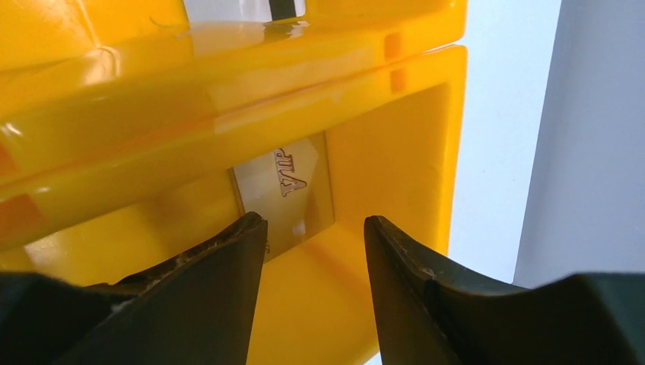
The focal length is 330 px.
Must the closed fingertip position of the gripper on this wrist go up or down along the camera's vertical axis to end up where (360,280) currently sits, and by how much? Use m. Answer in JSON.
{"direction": "down", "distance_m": 0.037}

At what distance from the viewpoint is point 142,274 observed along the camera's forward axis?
77mm

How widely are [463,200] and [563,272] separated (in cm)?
27.2

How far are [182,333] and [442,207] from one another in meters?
0.111

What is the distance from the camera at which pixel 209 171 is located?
0.074m

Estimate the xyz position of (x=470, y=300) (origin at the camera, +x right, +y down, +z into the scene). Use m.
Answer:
(0.023, 0.018, 0.049)

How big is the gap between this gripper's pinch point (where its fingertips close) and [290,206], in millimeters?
37

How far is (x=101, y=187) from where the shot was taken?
6.2cm

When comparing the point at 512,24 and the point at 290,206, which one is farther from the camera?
the point at 512,24

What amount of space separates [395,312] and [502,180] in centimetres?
30.9

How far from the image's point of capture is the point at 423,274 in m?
0.078

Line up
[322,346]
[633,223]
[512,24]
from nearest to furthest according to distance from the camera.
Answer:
[322,346] → [512,24] → [633,223]

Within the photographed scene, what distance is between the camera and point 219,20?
0.133 metres

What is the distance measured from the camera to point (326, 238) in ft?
0.664

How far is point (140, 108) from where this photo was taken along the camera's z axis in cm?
6.3

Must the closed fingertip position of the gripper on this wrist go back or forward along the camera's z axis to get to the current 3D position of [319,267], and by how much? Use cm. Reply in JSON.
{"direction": "forward", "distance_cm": 3.9}

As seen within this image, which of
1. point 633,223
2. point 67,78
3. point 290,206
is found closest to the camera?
point 67,78

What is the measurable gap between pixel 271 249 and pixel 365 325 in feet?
0.214

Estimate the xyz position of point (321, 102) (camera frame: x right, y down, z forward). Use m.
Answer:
(0.000, -0.020, 0.084)

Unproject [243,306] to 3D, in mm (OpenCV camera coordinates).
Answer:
(-26, 42, 110)

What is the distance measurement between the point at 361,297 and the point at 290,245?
50 mm

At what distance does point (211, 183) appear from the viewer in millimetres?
151

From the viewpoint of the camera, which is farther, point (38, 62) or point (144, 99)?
point (38, 62)

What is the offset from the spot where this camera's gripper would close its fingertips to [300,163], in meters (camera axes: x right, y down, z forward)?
(-0.008, -0.028, 0.027)

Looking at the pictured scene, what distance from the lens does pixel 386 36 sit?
0.295 feet

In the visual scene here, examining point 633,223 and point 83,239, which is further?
point 633,223

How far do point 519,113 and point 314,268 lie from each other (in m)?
0.265
